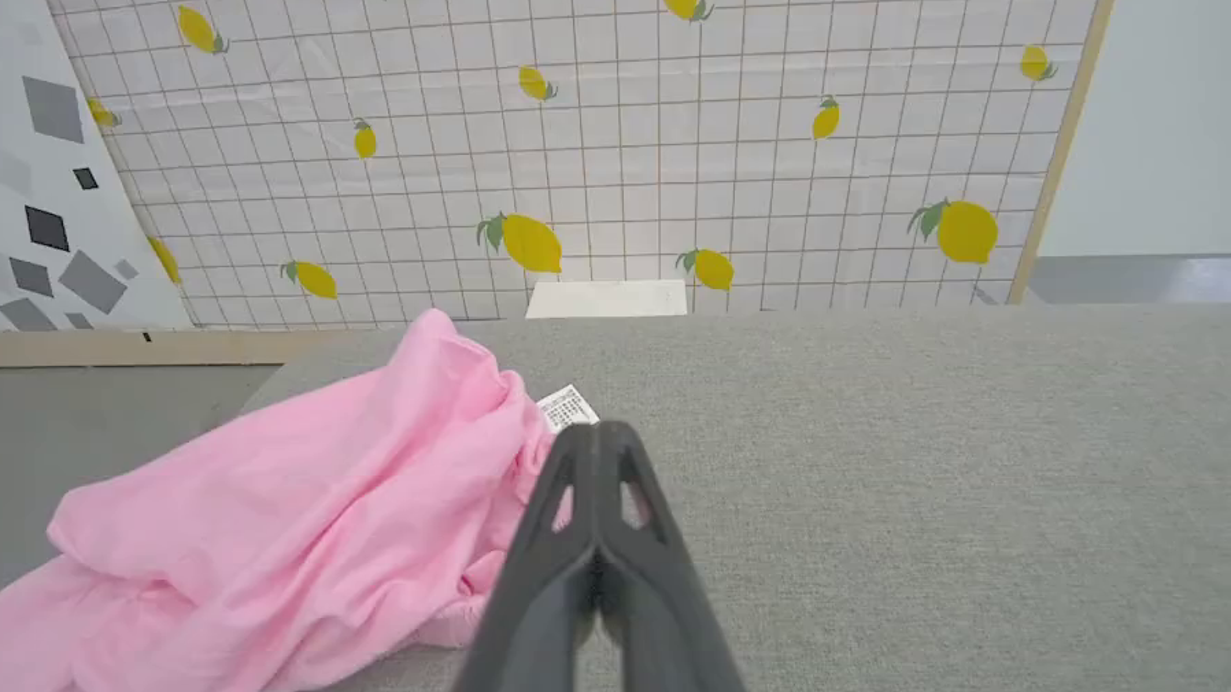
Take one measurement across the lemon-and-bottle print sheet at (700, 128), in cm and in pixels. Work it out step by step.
Physical size: about 124.5 cm
Opposite edges: (100, 128), (1058, 128)
Apparent size = 1058 - 100 = 958 px
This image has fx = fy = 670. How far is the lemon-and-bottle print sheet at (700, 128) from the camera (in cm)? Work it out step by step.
Depth = focal length * physical size / apparent size = 670 * 124.5 / 958 = 87.1 cm
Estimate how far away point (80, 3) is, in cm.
80.7
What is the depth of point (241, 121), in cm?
88.4
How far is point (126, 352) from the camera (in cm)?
115.0
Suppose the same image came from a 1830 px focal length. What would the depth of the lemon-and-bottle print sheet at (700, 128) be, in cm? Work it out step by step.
Depth = focal length * physical size / apparent size = 1830 * 124.5 / 958 = 237.8 cm
